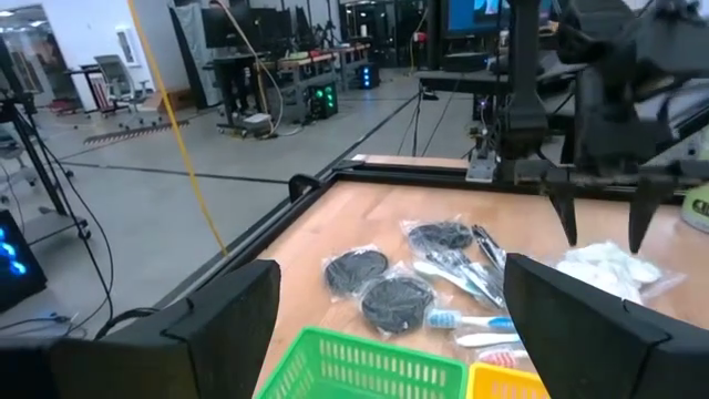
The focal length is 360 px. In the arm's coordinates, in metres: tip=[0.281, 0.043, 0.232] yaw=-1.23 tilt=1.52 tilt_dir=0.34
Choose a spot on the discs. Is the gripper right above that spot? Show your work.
Discs: pixel (398, 299)
Spot straight below the gripper: below the image
Gap right in the image: about 0.023 m
Gap up in the image: about 0.254 m
Image right, in the arm's axes = (cos(yaw), sin(yaw)) = (cos(-1.23), sin(-1.23)) = (0.334, -0.942)
Image up, in the arm's axes = (-sin(yaw), cos(yaw)) = (0.942, 0.334)
Move = gap right * image right + gap up * image up = 0.023 * (0.334, -0.942) + 0.254 * (0.942, 0.334) = (0.247, 0.063) m
New position = tip + move = (0.281, 0.043) + (0.247, 0.063) = (0.528, 0.106) m
Distance to move = sqrt(0.247^2 + 0.063^2) = 0.255 m
Lined up (within 0.02 m)? 0.255 >= 0.02, so no
